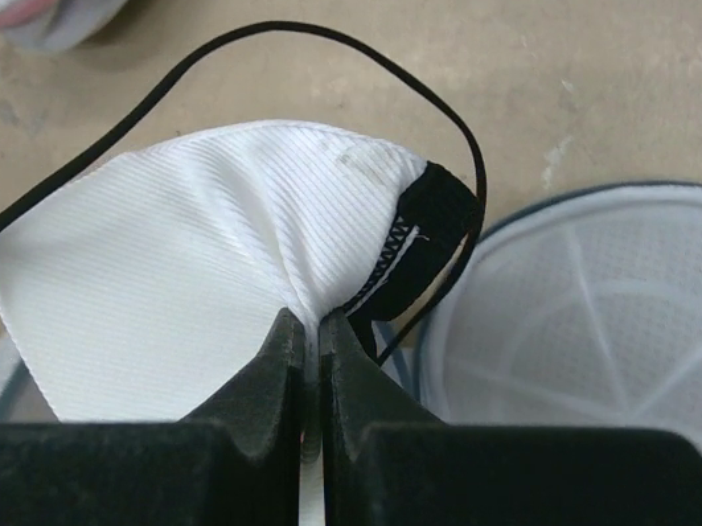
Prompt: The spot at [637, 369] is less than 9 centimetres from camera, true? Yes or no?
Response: No.

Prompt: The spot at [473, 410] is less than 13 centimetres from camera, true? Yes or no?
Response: No.

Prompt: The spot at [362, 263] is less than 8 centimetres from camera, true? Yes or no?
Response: No.

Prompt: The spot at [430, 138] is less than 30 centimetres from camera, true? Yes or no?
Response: Yes.

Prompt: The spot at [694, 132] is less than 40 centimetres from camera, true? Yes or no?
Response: Yes.

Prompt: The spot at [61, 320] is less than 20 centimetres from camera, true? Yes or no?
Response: Yes.

